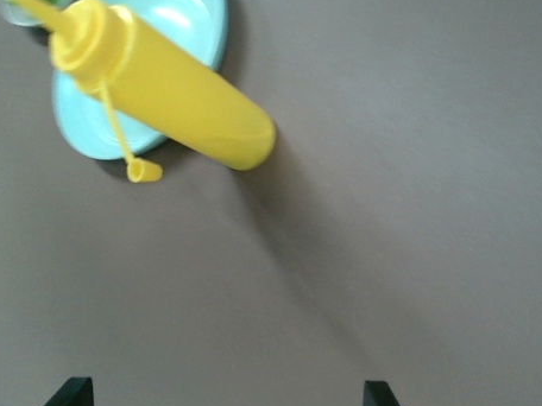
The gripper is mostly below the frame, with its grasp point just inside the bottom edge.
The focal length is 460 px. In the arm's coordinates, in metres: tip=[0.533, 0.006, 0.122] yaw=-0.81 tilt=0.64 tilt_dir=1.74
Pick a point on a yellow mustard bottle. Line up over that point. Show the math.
Yellow mustard bottle: pixel (121, 62)
Spot straight below the gripper: (353, 365)
Error right in the picture ≈ -0.047 m
Error up in the picture ≈ 0.137 m
Picture right, in the arm's axes = (cos(yaw), sin(yaw)) = (cos(-0.81), sin(-0.81)) = (0.689, -0.724)
Picture up, in the arm's axes = (-sin(yaw), cos(yaw)) = (0.724, 0.689)
Move = error right × picture right + error up × picture up = -0.047 × (0.689, -0.724) + 0.137 × (0.724, 0.689) = (0.067, 0.128) m
Target = tip + move = (0.533, 0.006) + (0.067, 0.128) = (0.600, 0.134) m
Length of the move = √(0.067² + 0.128²) = 0.144 m
Lined up before moving (within 0.02 m)? 0.144 ≥ 0.02, so no
